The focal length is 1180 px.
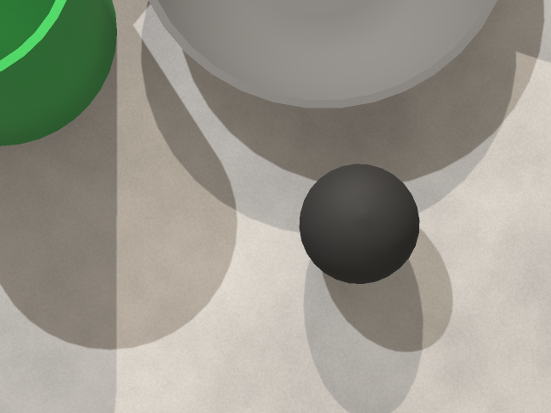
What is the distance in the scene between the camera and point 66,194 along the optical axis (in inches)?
17.46

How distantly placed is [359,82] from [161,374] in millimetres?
130

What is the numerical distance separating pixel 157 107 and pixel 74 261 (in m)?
0.07

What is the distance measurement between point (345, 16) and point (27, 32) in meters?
0.12

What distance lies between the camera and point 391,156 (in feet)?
1.46

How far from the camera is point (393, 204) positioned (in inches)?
15.89

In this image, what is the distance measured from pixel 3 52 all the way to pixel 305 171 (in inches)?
4.84

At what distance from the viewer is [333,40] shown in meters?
0.45

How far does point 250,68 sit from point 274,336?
99 mm

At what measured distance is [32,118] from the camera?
1.364 feet

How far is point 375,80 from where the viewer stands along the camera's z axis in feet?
1.41

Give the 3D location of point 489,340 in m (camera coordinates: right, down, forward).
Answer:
(0.079, 0.050, 0.437)

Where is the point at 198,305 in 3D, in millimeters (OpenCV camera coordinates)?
(-29, 37, 438)

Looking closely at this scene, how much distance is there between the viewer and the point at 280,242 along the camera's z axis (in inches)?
17.38

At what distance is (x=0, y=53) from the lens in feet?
1.46

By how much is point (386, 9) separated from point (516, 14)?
0.05 m

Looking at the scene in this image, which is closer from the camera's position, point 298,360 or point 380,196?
point 380,196

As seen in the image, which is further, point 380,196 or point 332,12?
point 332,12

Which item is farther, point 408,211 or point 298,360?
point 298,360

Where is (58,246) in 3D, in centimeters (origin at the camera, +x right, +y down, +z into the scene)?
(-8.1, 1.5, 44.1)

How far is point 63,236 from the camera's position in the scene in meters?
0.44
